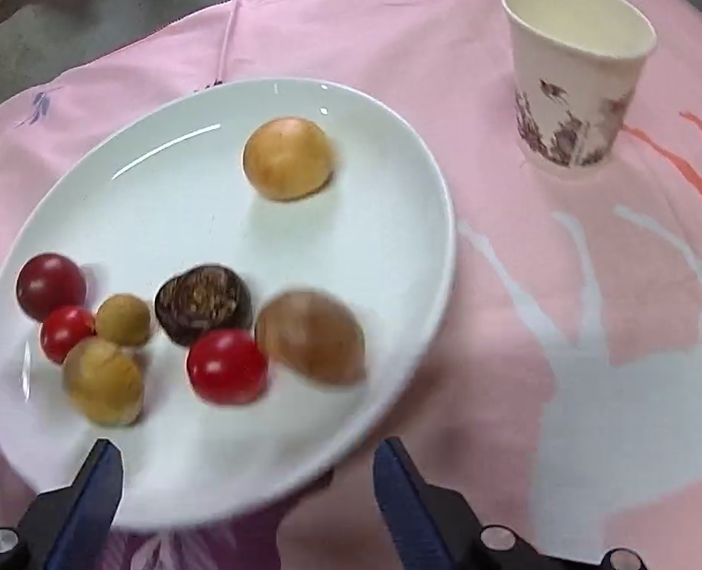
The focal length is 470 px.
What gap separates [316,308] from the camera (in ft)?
0.530

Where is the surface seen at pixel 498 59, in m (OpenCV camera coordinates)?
(0.102, -0.146, 0.272)

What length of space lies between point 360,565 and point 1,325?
0.748ft

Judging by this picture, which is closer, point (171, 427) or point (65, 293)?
point (171, 427)

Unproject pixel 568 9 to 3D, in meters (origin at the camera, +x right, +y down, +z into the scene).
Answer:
(0.115, -0.135, 0.186)

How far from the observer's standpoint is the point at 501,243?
209 mm

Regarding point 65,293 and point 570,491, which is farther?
point 65,293

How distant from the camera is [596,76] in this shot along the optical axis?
0.159 meters

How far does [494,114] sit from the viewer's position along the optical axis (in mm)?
250

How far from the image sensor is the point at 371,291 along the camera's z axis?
20.2cm

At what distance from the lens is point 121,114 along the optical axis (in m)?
0.327

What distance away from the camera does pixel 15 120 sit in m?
0.384

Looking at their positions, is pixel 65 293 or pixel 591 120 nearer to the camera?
pixel 591 120

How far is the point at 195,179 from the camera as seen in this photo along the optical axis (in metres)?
0.265

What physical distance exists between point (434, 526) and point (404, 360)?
0.077m

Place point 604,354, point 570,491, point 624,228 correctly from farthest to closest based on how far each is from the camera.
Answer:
point 624,228, point 604,354, point 570,491

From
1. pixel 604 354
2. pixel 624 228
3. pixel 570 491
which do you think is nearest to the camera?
pixel 570 491

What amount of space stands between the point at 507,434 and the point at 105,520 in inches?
5.54

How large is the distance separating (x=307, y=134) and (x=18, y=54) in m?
0.944

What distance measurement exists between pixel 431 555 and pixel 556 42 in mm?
176

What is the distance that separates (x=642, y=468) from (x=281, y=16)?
1.286 ft

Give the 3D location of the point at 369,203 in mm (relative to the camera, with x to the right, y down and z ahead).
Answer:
(10, -40, 228)

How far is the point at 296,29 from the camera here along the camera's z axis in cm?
33.3
